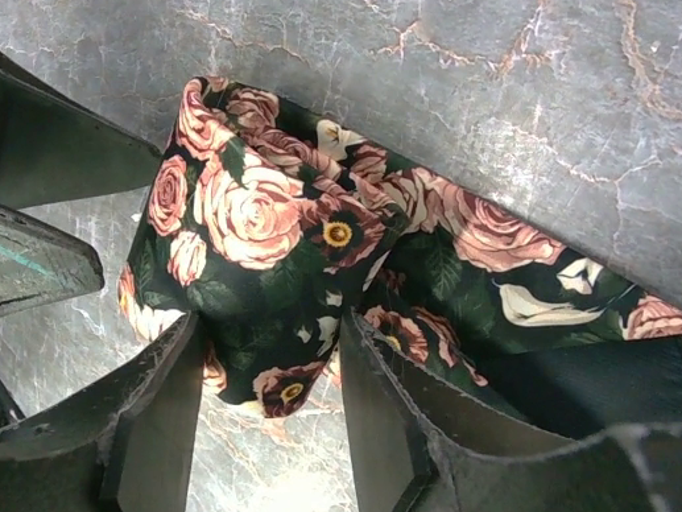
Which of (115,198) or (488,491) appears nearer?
(488,491)

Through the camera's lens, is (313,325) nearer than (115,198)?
Yes

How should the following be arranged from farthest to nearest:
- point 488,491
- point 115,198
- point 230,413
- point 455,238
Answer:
point 115,198, point 230,413, point 455,238, point 488,491

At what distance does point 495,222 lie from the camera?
0.492ft

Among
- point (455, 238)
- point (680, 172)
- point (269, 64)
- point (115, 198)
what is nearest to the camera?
point (680, 172)

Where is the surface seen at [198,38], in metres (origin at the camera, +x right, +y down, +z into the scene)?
(-0.053, -0.080, 0.206)

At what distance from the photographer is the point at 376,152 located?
0.169m

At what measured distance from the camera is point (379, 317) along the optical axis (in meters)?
0.166

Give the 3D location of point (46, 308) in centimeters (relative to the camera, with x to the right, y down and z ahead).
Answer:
(-15.6, 2.8, 28.5)

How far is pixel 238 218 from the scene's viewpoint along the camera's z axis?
135mm

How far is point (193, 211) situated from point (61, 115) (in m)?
0.091

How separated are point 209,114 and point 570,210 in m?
0.094

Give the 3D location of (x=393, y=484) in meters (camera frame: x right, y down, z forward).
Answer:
(0.007, 0.030, 0.076)

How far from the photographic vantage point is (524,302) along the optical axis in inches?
5.80

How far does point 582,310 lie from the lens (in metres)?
0.139

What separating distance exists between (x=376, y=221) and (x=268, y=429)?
0.107 meters

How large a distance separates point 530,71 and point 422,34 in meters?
0.032

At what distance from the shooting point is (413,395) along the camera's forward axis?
0.301ft

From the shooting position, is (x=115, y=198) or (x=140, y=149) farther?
(x=115, y=198)

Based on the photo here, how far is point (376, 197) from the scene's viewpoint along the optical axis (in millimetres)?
155

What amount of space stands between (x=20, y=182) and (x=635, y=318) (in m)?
0.207

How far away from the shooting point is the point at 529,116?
0.490 ft

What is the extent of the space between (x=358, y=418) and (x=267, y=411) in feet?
0.150
